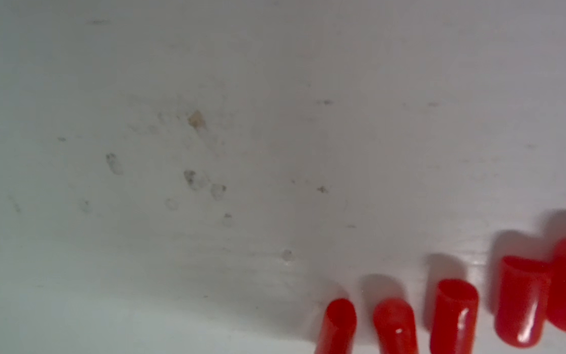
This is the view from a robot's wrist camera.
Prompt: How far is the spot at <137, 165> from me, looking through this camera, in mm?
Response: 101 mm

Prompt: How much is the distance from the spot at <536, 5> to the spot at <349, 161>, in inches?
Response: 2 in

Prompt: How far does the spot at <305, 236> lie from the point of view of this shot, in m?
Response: 0.09 m

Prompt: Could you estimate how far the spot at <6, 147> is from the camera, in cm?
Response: 11 cm

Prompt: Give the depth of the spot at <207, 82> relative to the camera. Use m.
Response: 0.09 m

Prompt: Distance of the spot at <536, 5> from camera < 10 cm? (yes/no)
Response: Yes

